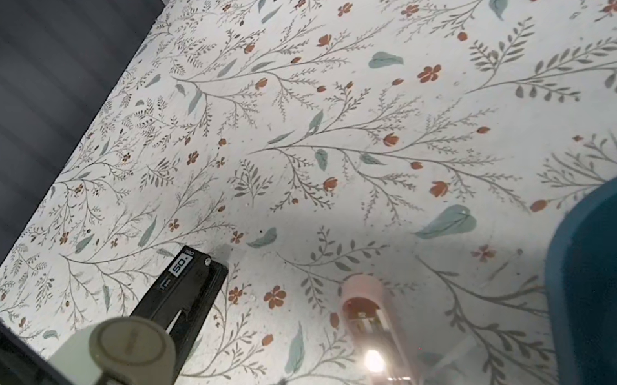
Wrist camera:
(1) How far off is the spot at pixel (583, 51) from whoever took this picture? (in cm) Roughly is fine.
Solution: 33 cm
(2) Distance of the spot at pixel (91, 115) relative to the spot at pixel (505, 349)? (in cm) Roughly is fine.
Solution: 67 cm
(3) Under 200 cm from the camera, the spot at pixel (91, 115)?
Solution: Yep
